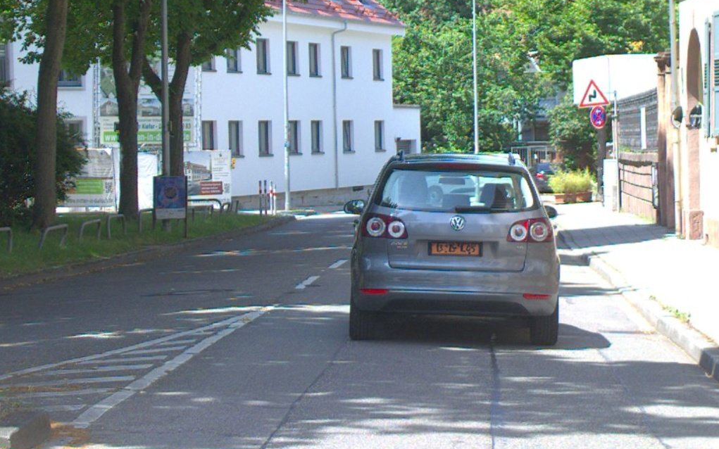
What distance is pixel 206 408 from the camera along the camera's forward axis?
1474 centimetres

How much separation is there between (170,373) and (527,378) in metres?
2.58

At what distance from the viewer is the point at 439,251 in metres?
19.1

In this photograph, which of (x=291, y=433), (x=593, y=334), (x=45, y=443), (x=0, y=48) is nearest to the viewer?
(x=45, y=443)

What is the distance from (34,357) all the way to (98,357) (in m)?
0.53

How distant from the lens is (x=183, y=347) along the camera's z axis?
19.6 meters

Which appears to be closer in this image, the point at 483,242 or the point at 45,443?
the point at 45,443

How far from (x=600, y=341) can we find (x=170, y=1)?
33649mm

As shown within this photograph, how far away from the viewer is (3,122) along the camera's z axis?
150 feet

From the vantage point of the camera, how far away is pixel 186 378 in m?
16.8

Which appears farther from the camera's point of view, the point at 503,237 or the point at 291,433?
the point at 503,237

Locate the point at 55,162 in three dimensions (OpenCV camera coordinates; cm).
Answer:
(-579, -116, 4583)

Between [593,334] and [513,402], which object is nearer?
[513,402]

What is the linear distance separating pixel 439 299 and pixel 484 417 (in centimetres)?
441

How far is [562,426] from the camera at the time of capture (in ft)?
47.2

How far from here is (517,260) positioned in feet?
62.8

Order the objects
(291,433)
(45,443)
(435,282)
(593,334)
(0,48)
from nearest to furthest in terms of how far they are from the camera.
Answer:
(45,443) → (291,433) → (435,282) → (593,334) → (0,48)

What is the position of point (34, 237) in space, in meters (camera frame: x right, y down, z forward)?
(-5.68, 0.23, 42.00)

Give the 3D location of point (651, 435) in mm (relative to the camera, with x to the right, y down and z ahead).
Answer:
(1673, 1207, 13932)

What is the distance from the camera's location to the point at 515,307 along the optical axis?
62.6 ft

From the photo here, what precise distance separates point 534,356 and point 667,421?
4698mm

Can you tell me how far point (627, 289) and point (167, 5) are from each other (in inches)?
1004

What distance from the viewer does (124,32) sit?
5344 cm
